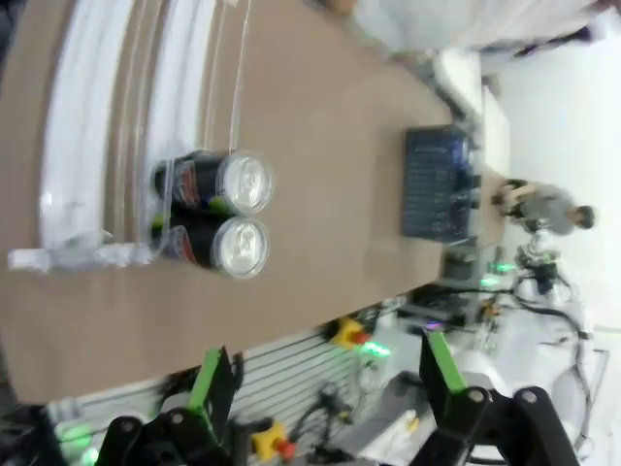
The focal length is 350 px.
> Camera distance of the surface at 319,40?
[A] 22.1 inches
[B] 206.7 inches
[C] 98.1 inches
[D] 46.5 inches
A
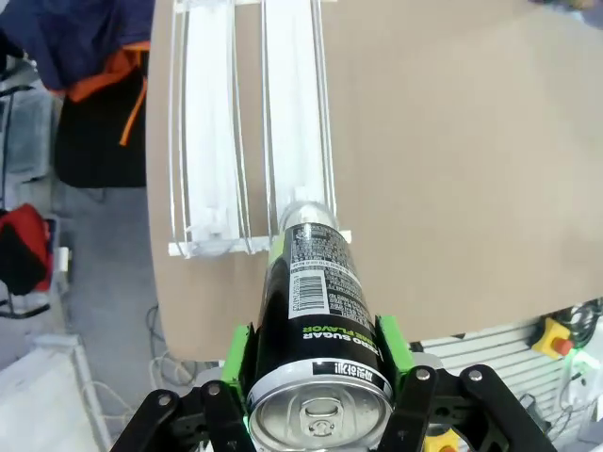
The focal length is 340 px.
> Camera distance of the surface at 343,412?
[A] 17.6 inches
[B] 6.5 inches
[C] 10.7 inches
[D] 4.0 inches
D
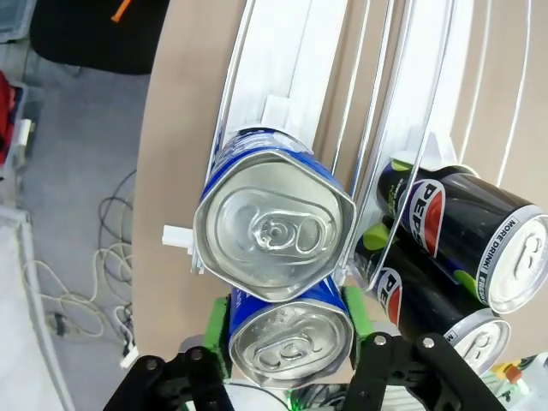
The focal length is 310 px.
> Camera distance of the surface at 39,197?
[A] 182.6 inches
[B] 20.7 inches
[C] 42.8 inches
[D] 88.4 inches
C
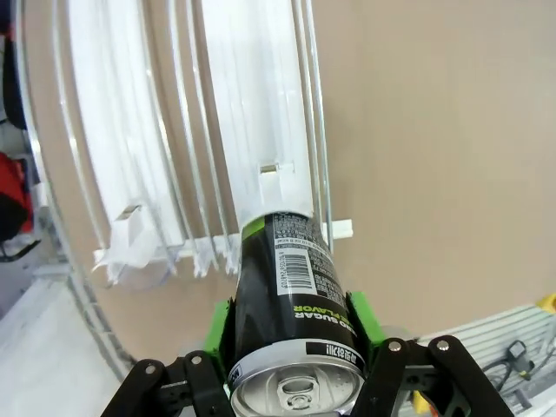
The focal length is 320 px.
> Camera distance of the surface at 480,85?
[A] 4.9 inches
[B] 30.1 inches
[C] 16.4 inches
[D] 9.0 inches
D
